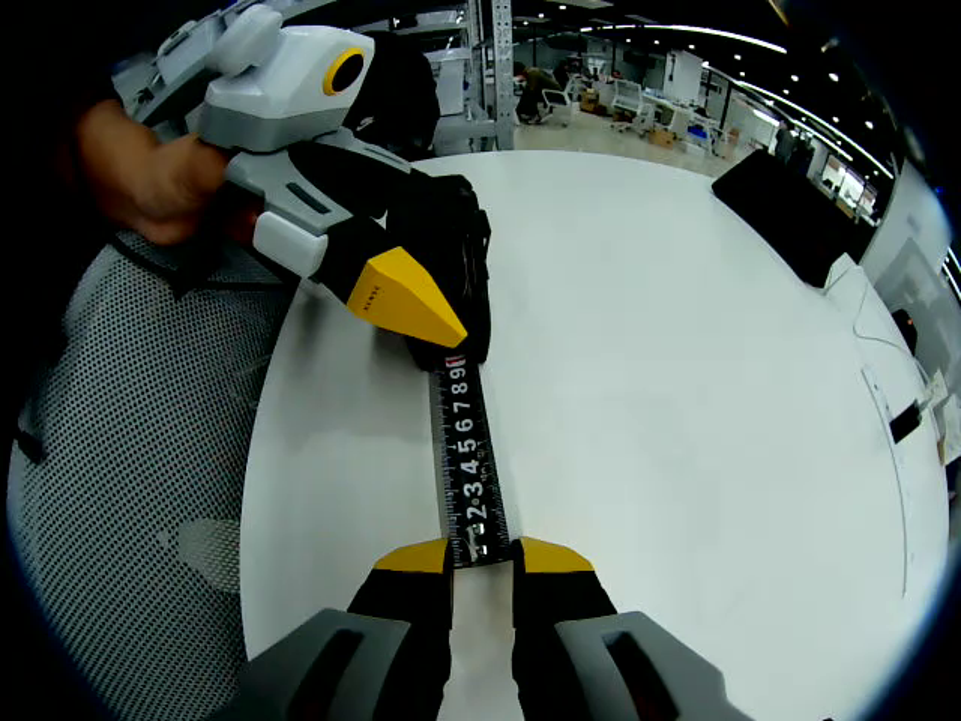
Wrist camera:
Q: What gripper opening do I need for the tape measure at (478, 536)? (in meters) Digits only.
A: 0.021
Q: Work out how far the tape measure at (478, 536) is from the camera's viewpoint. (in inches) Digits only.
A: 4.1
